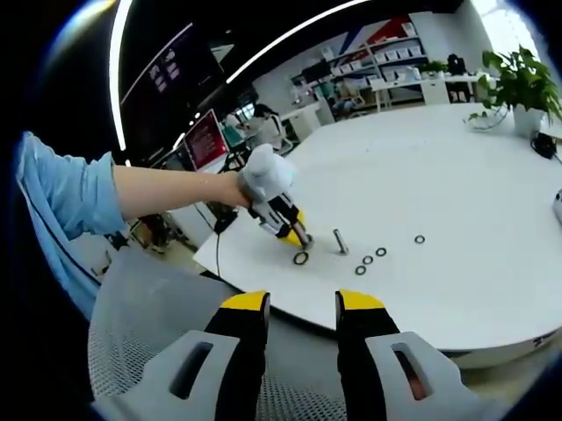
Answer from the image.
* **the surface at <205, 229> vs the surface at <350, 274> farther:** The surface at <205, 229>
* **estimated 3D distance, the surface at <205, 229> to the surface at <350, 274>:** 2335 millimetres
* **the surface at <375, 189> z-depth:** 440 millimetres
* **relative depth the surface at <310, 128> wrt the surface at <265, 248>:** 3029 millimetres
* **the surface at <343, 254> z-depth:** 333 millimetres
* **the surface at <378, 212> depth:** 374 millimetres
* **the surface at <343, 254> to the surface at <265, 248> dist:** 205 millimetres
